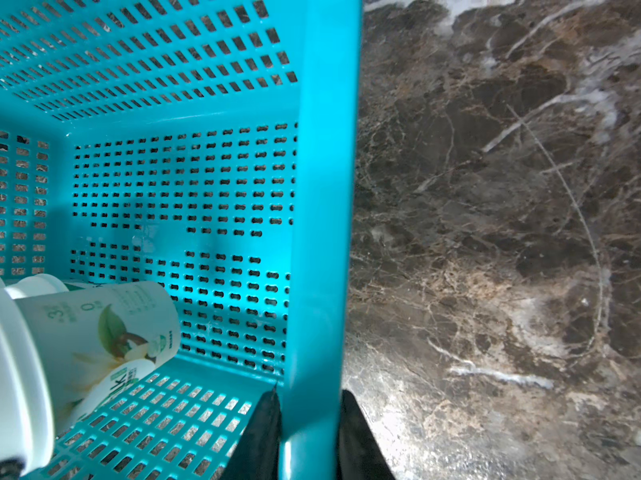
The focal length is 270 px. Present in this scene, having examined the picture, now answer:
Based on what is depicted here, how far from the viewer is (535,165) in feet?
0.499

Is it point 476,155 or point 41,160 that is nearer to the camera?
point 476,155

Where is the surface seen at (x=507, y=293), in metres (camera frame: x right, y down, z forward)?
(0.101, 0.027, 0.153)

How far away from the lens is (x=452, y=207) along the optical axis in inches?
6.40

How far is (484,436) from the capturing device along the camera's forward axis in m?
0.154

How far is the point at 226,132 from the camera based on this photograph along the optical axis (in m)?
0.205

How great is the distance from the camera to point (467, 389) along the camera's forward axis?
15.7cm

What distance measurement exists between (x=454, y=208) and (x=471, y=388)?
3.78 inches

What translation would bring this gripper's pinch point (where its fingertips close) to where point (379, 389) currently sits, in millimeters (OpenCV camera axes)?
(43, 35, 77)

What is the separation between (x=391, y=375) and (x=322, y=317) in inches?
4.76

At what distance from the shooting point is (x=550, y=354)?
0.483 feet

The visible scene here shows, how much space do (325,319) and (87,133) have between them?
31.1 centimetres

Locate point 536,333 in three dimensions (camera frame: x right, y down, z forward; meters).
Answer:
(0.113, 0.046, 0.149)

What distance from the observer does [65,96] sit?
202mm

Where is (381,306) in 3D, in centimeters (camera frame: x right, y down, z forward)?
(3.7, 3.9, 17.2)

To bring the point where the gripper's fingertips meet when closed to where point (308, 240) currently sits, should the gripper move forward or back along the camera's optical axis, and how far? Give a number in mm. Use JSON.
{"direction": "back", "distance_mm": 19}

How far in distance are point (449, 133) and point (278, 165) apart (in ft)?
0.359

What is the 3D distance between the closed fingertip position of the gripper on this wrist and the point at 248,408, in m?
0.108

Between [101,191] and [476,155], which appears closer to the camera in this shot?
[476,155]

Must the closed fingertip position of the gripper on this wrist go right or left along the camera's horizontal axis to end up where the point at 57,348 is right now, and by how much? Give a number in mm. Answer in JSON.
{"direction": "left", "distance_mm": 97}

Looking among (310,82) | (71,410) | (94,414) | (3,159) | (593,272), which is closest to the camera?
(310,82)

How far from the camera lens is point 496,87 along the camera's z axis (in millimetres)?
158

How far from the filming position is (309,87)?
75 millimetres

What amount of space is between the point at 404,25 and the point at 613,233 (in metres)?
0.155

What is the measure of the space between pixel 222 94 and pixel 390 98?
113 mm

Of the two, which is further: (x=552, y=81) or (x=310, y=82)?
(x=552, y=81)

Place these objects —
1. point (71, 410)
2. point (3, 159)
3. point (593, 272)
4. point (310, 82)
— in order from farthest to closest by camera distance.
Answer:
point (3, 159) > point (593, 272) > point (71, 410) > point (310, 82)
